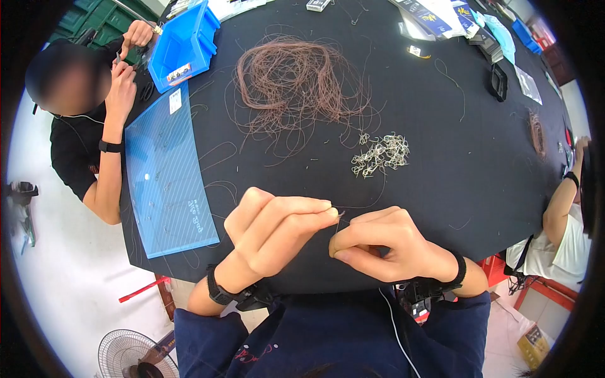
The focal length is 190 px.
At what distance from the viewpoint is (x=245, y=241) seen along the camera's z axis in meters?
0.137

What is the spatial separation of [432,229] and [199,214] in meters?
0.373

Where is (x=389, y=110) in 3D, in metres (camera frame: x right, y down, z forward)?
(0.129, -0.117, 0.245)

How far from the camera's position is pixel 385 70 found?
0.243 m

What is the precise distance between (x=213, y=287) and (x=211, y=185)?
154 mm

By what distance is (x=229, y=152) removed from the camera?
275 millimetres

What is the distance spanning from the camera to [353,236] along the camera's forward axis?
0.474ft

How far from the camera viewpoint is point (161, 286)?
1010mm

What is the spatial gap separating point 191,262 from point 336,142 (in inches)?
12.43

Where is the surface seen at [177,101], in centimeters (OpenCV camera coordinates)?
(-24.0, -17.1, 28.6)

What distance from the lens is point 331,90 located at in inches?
9.93

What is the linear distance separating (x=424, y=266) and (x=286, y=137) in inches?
9.24

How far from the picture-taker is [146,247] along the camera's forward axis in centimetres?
29.9

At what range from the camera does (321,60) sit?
25.5cm

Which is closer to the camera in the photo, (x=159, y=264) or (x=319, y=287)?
(x=319, y=287)

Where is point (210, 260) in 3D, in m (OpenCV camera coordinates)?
(-0.154, 0.119, 0.283)

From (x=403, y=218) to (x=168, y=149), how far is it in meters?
0.376

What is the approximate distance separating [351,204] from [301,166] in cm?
8.7

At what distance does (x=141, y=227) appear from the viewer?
0.295m
